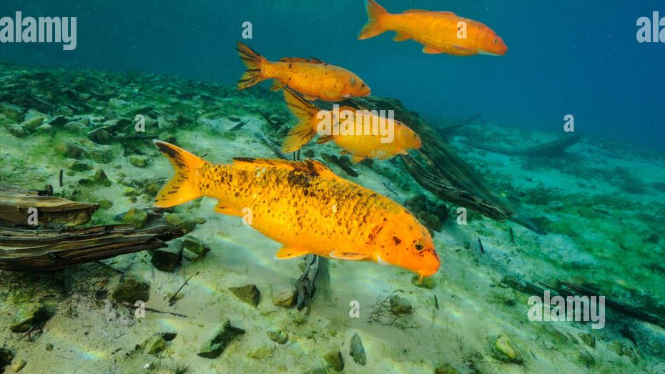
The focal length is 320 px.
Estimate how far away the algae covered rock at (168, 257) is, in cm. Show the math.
Opposite edges: (150, 257), (183, 257)
Real size ≈ 26.6 cm
Size in the image = 183 - 150 = 33 px
Distance from the camera = focal length · real size / size in the image = 320 · 26.6 / 33 = 257.9 cm
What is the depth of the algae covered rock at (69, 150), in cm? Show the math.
Opposite edges: (54, 148), (83, 151)
Real size ≈ 34.6 cm
Size in the image = √((83 - 54)² + (151 - 148)²) = 29 px
Distance from the camera = focal length · real size / size in the image = 320 · 34.6 / 29 = 381.8 cm
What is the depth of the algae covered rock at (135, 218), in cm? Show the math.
Opposite edges: (121, 218), (149, 218)
Real size ≈ 24.6 cm
Size in the image = 149 - 121 = 28 px
Distance from the camera = focal length · real size / size in the image = 320 · 24.6 / 28 = 281.1 cm
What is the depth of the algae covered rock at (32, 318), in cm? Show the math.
Opposite edges: (10, 328), (45, 305)
Real size ≈ 25.8 cm
Size in the image = √((45 - 10)² + (328 - 305)²) = 42 px
Distance from the camera = focal length · real size / size in the image = 320 · 25.8 / 42 = 196.6 cm
